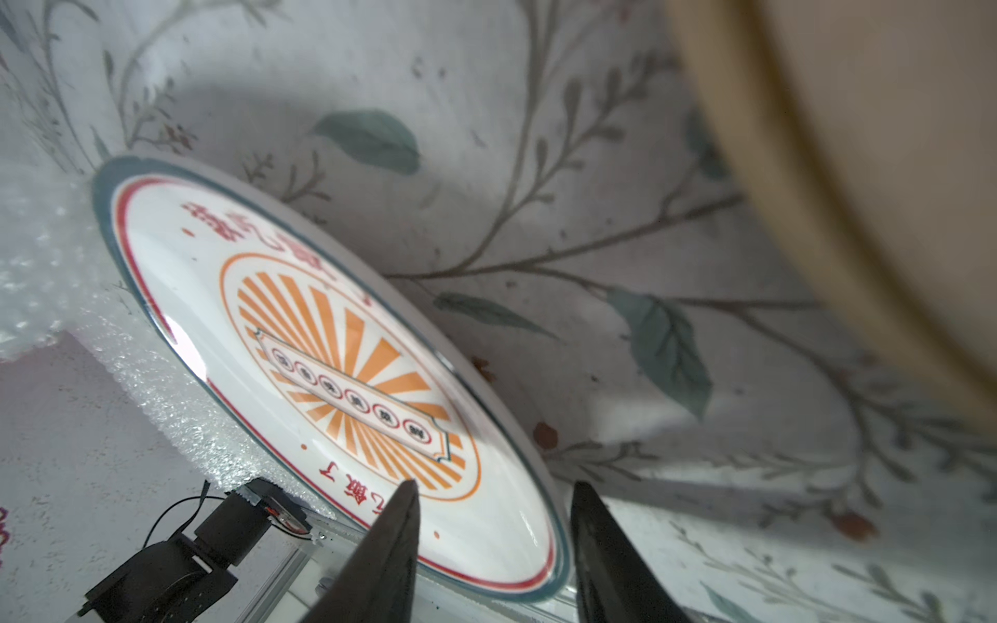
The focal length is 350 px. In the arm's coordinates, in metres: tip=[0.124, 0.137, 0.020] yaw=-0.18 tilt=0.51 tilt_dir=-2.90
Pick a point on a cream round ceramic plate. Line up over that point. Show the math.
Cream round ceramic plate: pixel (862, 162)
Where the gripper would land: (507, 479)
Offset right in the picture ≈ 0.038 m
Offset up in the picture ≈ 0.086 m
Picture right, in the arm's axes = (cos(yaw), sin(yaw)) = (cos(-0.18), sin(-0.18)) = (0.984, -0.179)
Picture up, in the arm's axes = (-sin(yaw), cos(yaw)) = (0.179, 0.984)
Move = offset right × picture right + offset up × picture up = 0.038 × (0.984, -0.179) + 0.086 × (0.179, 0.984) = (0.053, 0.078) m
New position = tip + move = (0.124, 0.137) + (0.053, 0.078) = (0.177, 0.215) m
Distance to move = √(0.053² + 0.078²) = 0.094 m
Lined up already (within 0.02 m)? 0.094 ≥ 0.02, so no
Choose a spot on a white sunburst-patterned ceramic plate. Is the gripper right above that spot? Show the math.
White sunburst-patterned ceramic plate: pixel (335, 366)
Where the gripper would land: (507, 479)
Offset right in the picture ≈ -0.066 m
Offset up in the picture ≈ 0.009 m
Picture right, in the arm's axes = (cos(yaw), sin(yaw)) = (cos(-0.18), sin(-0.18)) = (0.984, -0.179)
Picture up, in the arm's axes = (-sin(yaw), cos(yaw)) = (0.179, 0.984)
Move = offset right × picture right + offset up × picture up = -0.066 × (0.984, -0.179) + 0.009 × (0.179, 0.984) = (-0.063, 0.021) m
New position = tip + move = (0.124, 0.137) + (-0.063, 0.021) = (0.061, 0.158) m
Distance to move = √((-0.063)² + 0.021²) = 0.066 m
Lined up (within 0.02 m)? 0.066 ≥ 0.02, so no
